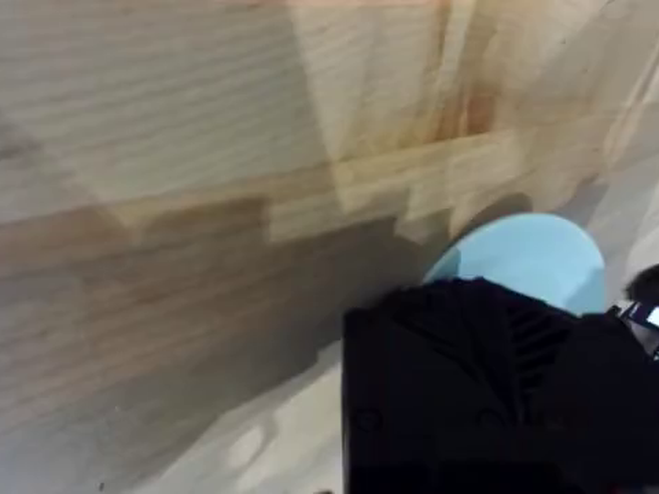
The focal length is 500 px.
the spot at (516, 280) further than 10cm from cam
Yes
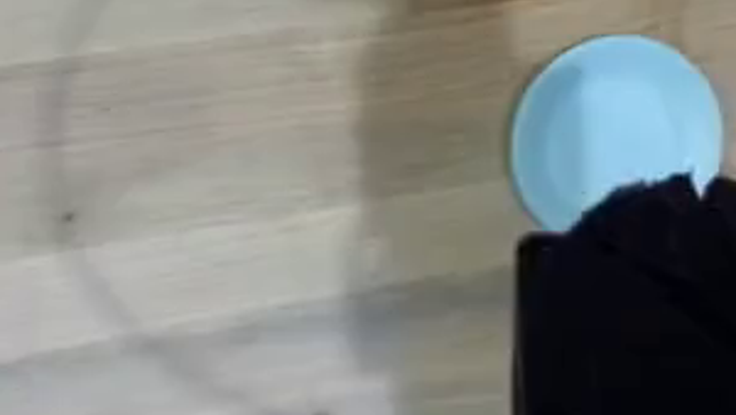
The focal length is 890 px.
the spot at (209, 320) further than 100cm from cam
No
